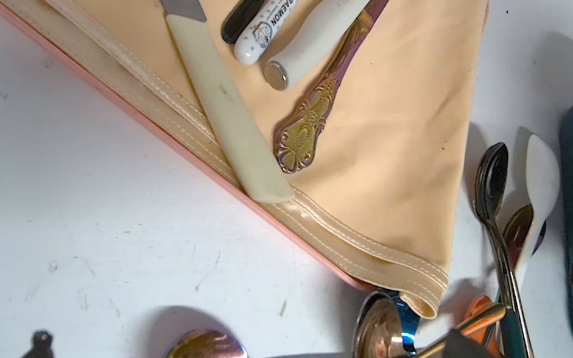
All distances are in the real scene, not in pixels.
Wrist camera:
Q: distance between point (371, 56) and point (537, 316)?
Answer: around 25.0 cm
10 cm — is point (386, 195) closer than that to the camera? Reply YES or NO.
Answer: NO
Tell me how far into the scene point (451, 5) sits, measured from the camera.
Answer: around 30.7 cm
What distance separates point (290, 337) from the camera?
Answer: around 23.4 cm
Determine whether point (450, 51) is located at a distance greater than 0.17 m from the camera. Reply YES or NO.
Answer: YES
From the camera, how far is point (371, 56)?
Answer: around 27.3 cm
